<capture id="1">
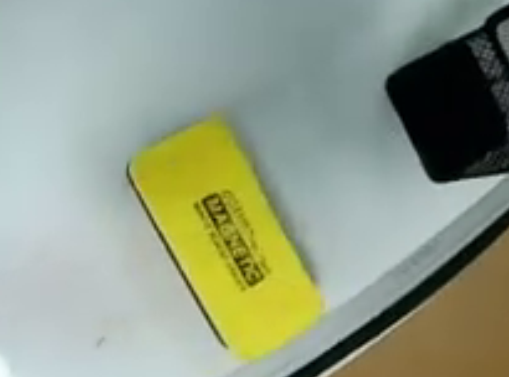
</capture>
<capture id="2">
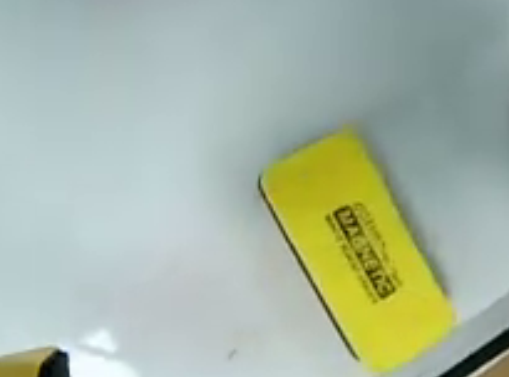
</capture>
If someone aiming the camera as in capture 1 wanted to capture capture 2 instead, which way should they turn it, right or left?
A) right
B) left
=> B
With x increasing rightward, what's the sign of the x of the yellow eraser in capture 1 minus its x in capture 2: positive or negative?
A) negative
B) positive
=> A
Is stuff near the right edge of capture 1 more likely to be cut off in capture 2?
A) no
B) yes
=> B
